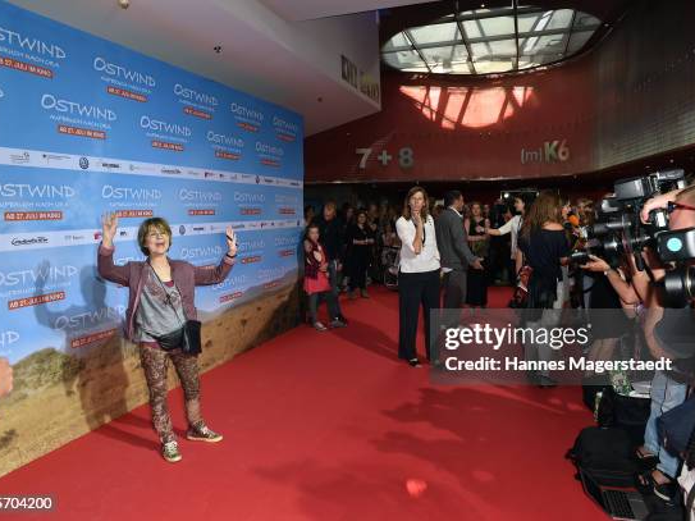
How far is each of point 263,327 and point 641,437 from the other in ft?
12.4

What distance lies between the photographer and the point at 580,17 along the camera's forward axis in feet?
28.6

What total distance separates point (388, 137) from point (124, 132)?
25.7ft

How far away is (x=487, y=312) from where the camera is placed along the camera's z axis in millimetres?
6869

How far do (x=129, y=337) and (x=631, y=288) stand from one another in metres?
2.81

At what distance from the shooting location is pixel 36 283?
3.04m

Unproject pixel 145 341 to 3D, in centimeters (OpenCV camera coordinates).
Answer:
(-115, 46, 290)

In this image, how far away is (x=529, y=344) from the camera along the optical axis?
4059 mm

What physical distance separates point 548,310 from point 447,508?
2.02m

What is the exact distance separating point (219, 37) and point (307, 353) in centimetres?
297

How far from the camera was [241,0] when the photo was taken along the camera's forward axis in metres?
3.66

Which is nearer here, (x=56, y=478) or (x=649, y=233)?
(x=649, y=233)

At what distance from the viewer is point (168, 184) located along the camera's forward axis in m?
4.17

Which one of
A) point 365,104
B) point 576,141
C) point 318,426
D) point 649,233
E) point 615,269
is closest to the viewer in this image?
point 649,233

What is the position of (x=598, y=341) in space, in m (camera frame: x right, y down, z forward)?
(1.84, 0.59, 3.66)

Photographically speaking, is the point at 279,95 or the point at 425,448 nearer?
the point at 425,448

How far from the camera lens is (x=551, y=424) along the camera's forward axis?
3.31 m

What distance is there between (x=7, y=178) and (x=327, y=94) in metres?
3.83

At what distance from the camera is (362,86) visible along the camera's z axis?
6.72 meters

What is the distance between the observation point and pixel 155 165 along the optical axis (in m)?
4.03

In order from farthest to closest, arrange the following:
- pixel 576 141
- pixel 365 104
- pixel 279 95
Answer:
pixel 576 141
pixel 365 104
pixel 279 95

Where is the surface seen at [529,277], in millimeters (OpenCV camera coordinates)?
(1513, 138, 4163)

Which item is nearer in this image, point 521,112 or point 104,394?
point 104,394
